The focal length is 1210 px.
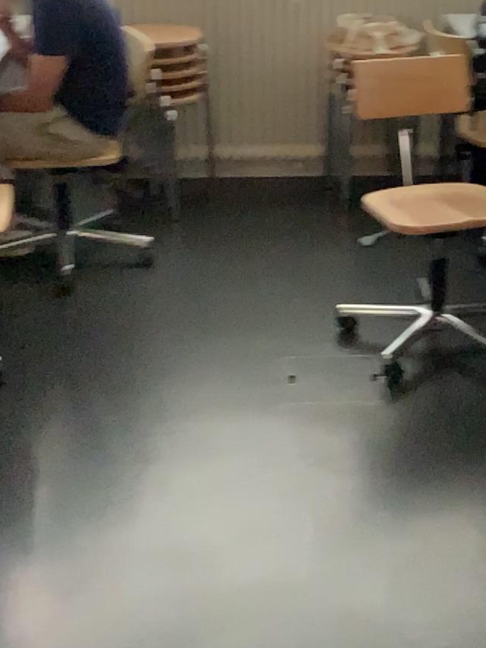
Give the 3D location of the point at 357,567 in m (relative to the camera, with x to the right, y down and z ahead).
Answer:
(0.24, 0.52, 2.60)

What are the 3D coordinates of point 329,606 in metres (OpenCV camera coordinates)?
(0.18, 0.57, 2.49)

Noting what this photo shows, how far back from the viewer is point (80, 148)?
12.6ft

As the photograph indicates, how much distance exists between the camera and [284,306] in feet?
12.5

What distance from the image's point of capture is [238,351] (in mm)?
3539

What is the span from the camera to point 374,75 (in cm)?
353

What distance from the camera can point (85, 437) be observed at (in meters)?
3.12

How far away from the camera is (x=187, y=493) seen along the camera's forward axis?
113 inches

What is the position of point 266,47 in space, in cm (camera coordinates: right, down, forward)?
(9, -110, 475)

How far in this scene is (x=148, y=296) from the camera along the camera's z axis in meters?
3.92

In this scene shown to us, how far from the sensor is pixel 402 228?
325cm

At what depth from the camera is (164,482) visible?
9.59 feet
